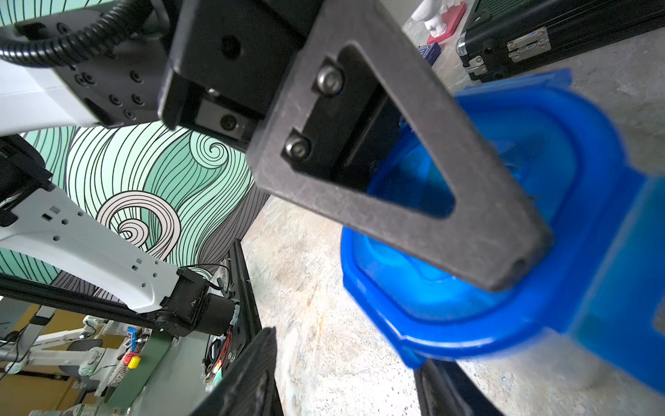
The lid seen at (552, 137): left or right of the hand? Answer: right
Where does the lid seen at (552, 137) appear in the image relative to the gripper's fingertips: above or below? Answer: above
